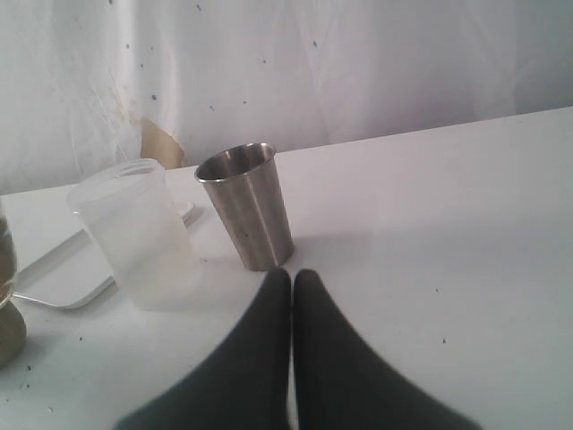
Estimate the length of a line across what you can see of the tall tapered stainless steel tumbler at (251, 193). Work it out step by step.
Real span ≈ 13.7 cm
Endpoints: (228, 151), (287, 259)
Span in the image = √((287 − 228)² + (259 − 151)²) = 123 px
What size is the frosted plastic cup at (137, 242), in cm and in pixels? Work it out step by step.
Real span ≈ 15.5 cm
Endpoints: (109, 168), (161, 302)
Span in the image = √((161 − 109)² + (302 − 168)²) = 144 px
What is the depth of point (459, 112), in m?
0.74
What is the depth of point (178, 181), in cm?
82.3
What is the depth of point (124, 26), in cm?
81.3
